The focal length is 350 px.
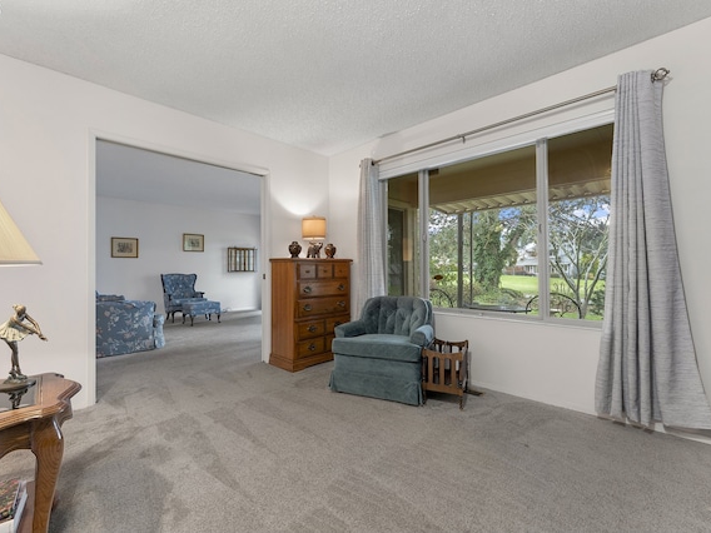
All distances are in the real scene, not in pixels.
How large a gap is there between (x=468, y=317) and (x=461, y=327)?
0.12 m

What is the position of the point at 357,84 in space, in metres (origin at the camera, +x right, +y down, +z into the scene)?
(0.01, -1.47, 2.81)

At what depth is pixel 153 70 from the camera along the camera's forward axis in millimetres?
2556

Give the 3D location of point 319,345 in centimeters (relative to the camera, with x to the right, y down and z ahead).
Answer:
(-40, 88, 385)

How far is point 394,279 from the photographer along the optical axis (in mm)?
4033

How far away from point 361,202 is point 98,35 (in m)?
2.56

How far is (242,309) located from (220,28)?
24.6 feet

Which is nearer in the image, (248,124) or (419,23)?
(419,23)

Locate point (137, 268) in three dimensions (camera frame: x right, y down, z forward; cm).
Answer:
(-457, 4, 711)

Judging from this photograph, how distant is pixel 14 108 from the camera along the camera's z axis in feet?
7.75

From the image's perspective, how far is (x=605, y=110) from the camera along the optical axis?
8.30 feet

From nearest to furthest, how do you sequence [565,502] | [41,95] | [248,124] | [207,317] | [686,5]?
[565,502], [686,5], [41,95], [248,124], [207,317]

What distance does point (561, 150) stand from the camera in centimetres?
286

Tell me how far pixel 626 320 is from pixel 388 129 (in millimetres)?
2698

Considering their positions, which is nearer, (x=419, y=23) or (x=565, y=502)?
(x=565, y=502)

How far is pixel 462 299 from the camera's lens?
345 centimetres

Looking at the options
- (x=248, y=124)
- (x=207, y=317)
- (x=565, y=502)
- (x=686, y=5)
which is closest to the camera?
(x=565, y=502)

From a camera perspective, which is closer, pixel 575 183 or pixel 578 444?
pixel 578 444

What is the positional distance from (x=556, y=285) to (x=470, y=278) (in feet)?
2.45

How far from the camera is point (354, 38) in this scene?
2.24m

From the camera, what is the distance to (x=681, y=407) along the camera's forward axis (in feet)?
7.09

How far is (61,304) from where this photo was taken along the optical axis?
254cm

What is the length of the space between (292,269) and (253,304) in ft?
19.6
